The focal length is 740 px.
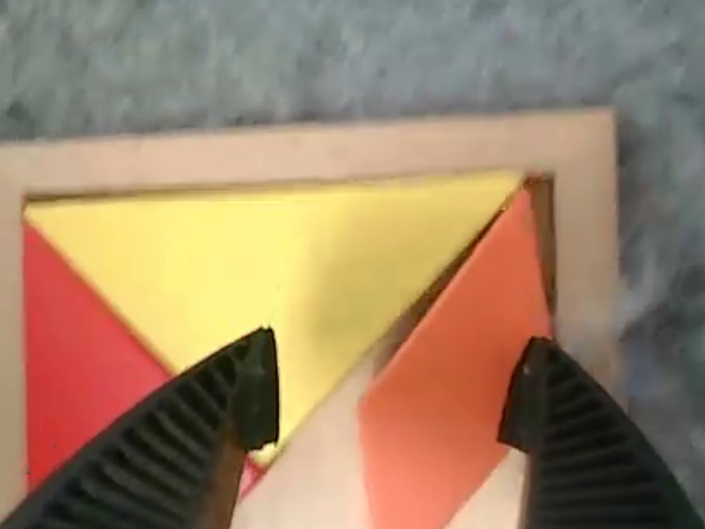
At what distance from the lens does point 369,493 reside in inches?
5.34

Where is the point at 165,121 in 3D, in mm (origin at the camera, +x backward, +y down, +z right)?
(-151, -29, -38)

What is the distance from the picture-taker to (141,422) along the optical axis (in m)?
0.10

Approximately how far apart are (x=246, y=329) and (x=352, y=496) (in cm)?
3.8

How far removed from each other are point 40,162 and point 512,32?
0.320ft

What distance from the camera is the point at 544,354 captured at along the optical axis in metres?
0.12

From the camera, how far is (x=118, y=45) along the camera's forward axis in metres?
0.15

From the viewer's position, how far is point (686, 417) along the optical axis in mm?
132

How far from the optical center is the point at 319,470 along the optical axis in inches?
5.80

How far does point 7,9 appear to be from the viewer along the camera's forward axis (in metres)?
0.16

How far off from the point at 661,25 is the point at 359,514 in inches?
4.13

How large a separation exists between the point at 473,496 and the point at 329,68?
85 millimetres

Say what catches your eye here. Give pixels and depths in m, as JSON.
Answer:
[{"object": "yellow triangle", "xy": [273, 255], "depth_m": 0.140}, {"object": "tray", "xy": [289, 147], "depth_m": 0.138}]

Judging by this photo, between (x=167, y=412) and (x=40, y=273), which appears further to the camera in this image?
(x=40, y=273)

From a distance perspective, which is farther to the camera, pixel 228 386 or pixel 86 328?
pixel 86 328

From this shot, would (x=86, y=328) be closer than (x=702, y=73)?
No

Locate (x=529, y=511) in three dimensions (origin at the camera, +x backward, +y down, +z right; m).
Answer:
(-0.090, 0.029, 0.021)

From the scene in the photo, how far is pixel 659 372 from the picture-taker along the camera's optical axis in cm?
13.2
